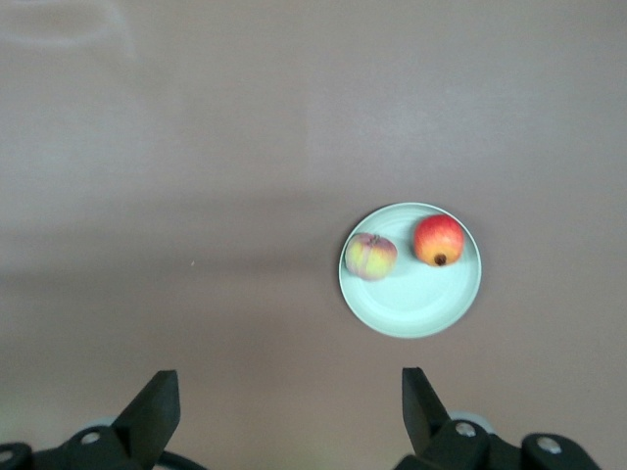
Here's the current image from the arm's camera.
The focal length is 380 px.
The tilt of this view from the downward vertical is 12 deg.
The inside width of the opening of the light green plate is 21 cm.
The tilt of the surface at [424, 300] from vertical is 88 deg.
